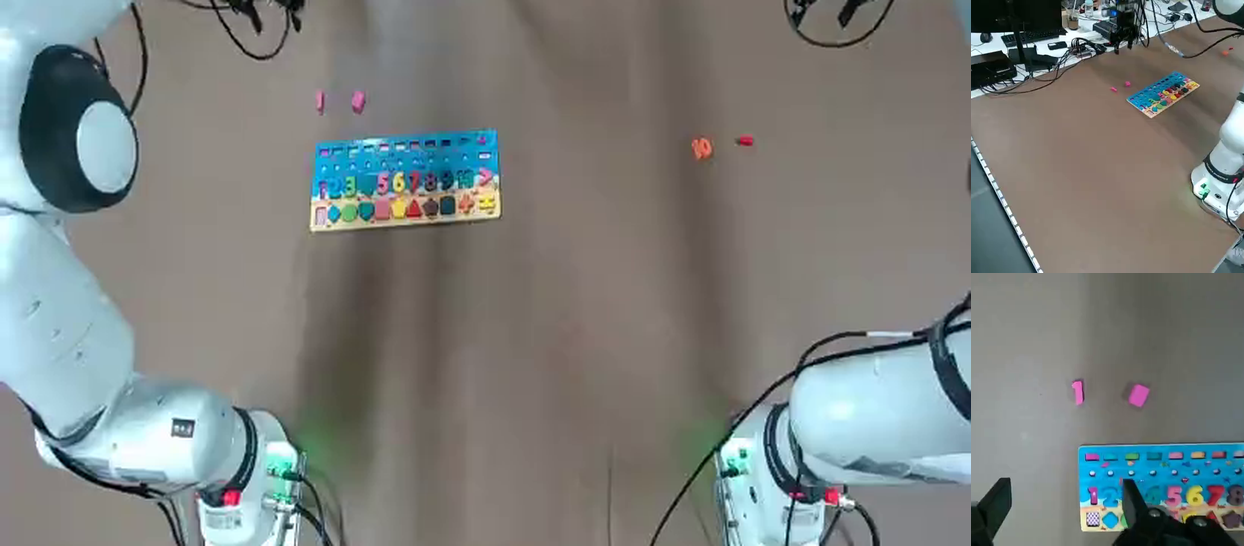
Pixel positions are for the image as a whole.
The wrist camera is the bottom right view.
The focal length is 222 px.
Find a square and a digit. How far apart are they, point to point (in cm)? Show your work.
Square: pixel (1138, 394), depth: about 35.7 cm
Digit: pixel (1078, 392), depth: about 36.0 cm
Gap in the image plane: about 9.7 cm
Depth gap = 36.0 - 35.7 = 0.3 cm
Straight-line distance = sqrt(gap in the image plane^2 + depth gap^2) = sqrt(9.7^2 + 0.3^2) = 9.7 cm
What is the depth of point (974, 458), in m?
0.41
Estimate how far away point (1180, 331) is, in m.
0.34
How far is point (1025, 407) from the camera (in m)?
0.38
